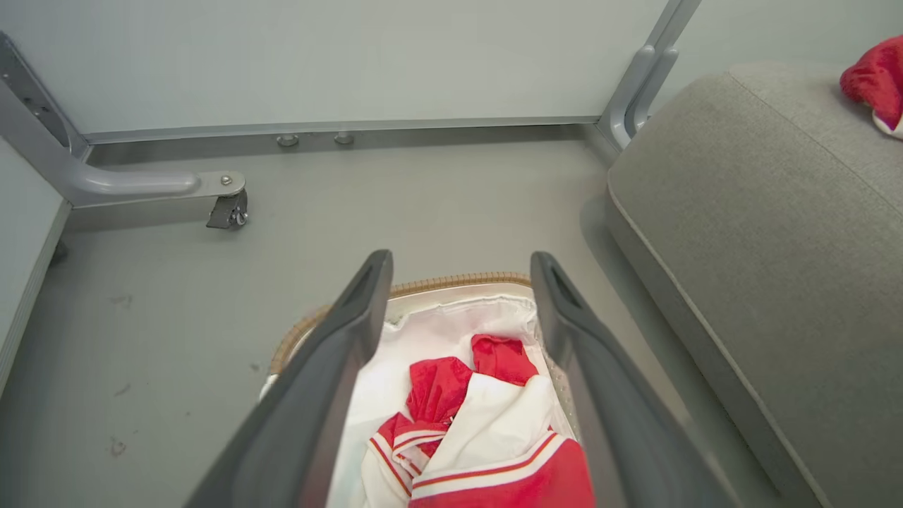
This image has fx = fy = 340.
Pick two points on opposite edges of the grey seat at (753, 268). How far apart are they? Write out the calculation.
Physical span ≈ 47.8 cm
Edges: (753, 63), (753, 453)
Span in the image = 453 - 63 = 390 px
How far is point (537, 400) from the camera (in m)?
0.315
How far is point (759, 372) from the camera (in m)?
0.364
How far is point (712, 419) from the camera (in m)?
0.465
